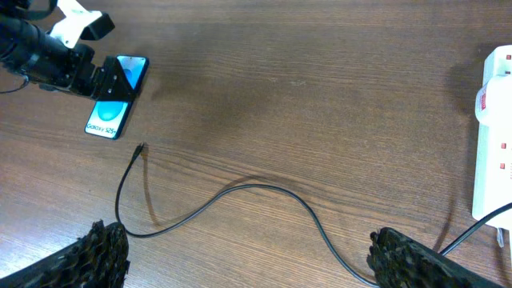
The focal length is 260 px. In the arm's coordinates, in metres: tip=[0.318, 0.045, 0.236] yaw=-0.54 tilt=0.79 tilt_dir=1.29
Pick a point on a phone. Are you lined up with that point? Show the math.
Phone: at (110, 111)
Spot straight below the gripper: (302, 234)
Error right in the image: about -0.320 m
Error up in the image: about 0.199 m
Image right, in the arm's axes = (cos(yaw), sin(yaw)) = (cos(-0.54), sin(-0.54)) = (0.858, -0.514)
Image up, in the arm's axes = (-sin(yaw), cos(yaw)) = (0.514, 0.858)
Move = error right * image right + error up * image up = -0.320 * (0.858, -0.514) + 0.199 * (0.514, 0.858) = (-0.172, 0.335) m
Target = tip + move = (0.318, 0.045) + (-0.172, 0.335) = (0.146, 0.380) m
Distance to move = sqrt((-0.172)^2 + 0.335^2) = 0.377 m
Lined up (within 0.02 m)? 0.377 >= 0.02, so no
